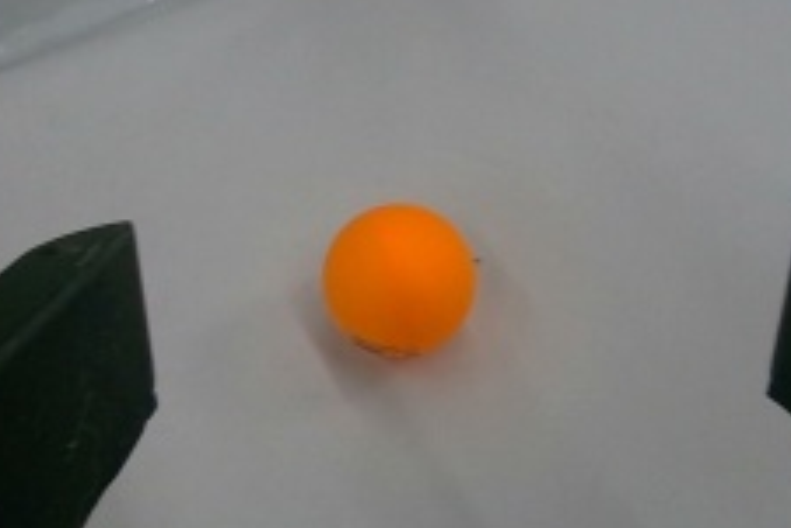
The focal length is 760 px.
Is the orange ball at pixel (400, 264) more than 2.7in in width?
No
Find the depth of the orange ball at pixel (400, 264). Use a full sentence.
The camera sees the orange ball at pixel (400, 264) at a depth of 18.6cm.
